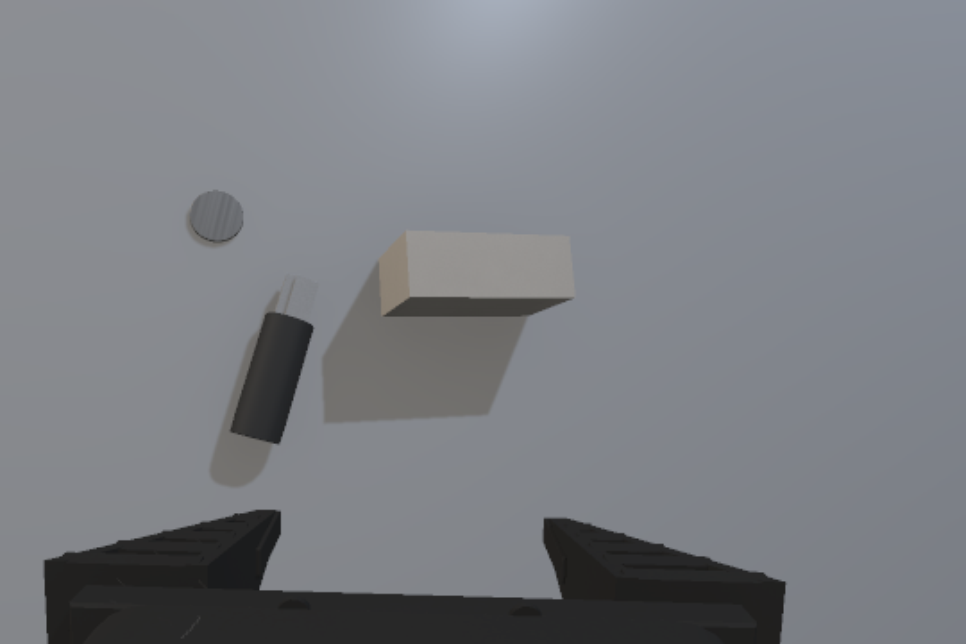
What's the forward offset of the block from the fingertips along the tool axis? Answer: About 2.9 inches
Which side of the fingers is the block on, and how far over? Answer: 0.8 inches right
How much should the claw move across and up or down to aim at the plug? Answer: 1.8 inches left; 1.0 inches up
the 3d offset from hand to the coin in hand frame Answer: 2.8 inches left; 2.9 inches up; 3.4 inches forward
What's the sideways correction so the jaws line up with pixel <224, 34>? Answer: 2.8 inches left
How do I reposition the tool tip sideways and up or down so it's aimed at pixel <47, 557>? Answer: 4.4 inches left; 1.2 inches down
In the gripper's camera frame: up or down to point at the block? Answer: Up
